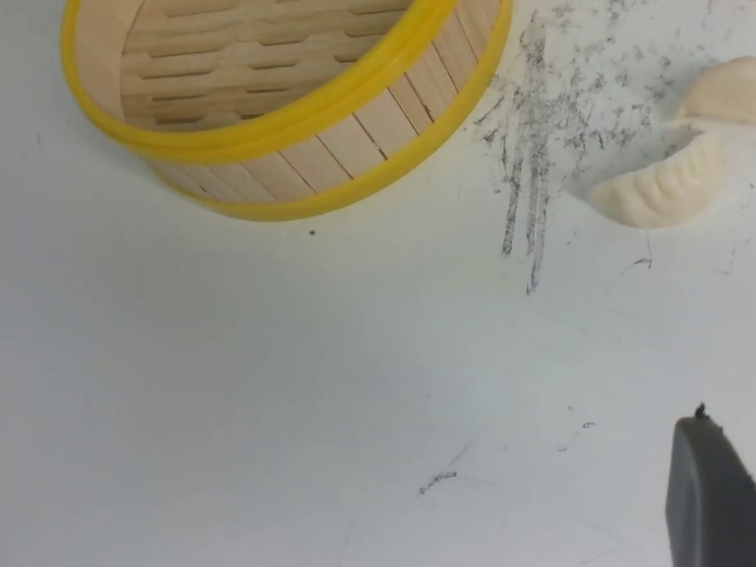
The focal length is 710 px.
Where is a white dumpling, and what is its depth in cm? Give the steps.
Pixel: (658, 195)
Opposite edges: (613, 217), (725, 163)
Size in pixels = √((725 − 613)² + (217 − 163)²) = 124 px
Physical size ≈ 4.8 cm
Depth = focal length × physical size / size in pixels = 710 × 4.8 / 124 = 27.5 cm
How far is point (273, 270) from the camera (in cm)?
35.6
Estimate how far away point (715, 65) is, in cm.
29.4
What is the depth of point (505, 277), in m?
0.312
